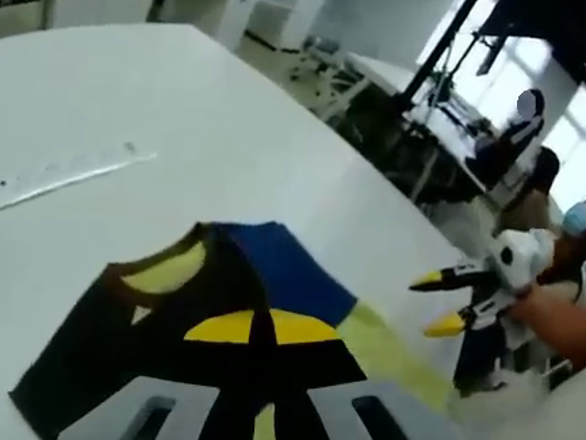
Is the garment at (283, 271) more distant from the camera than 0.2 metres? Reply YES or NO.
YES
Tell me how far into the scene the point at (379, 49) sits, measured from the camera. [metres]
3.61
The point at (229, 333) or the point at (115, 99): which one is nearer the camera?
point at (229, 333)
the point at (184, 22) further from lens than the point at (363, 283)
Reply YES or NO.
YES
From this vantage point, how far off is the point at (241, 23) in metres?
2.37
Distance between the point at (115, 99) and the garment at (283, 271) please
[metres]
0.40
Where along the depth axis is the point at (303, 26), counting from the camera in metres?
3.36
